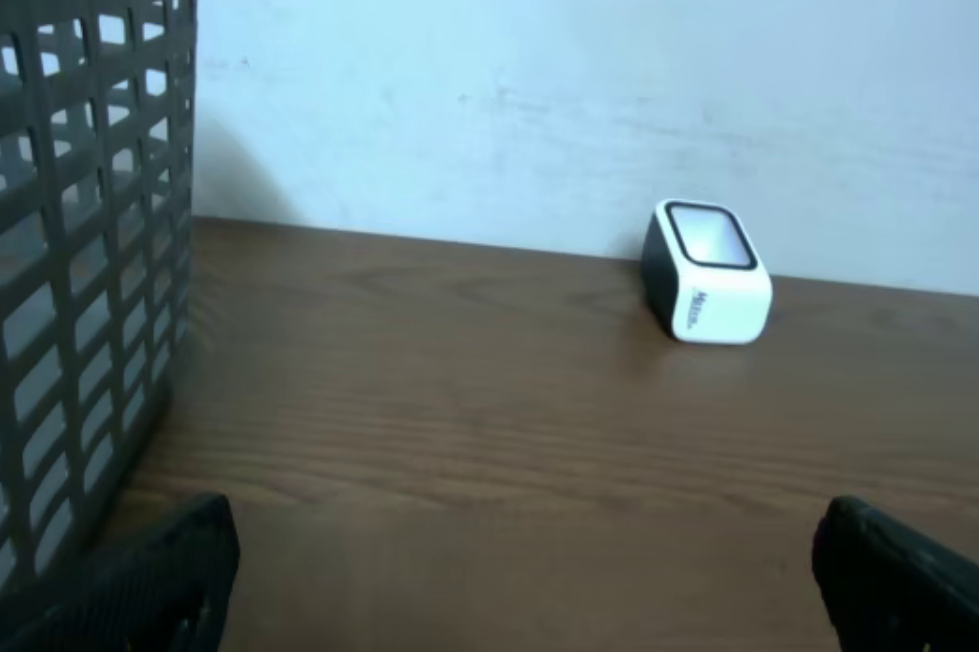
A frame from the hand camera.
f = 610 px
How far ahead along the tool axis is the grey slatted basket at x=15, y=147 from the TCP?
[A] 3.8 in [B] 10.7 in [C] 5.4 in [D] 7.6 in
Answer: A
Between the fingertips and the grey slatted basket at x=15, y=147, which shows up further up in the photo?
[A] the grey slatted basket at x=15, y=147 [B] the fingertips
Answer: A
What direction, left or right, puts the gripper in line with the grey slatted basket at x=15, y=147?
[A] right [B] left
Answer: B
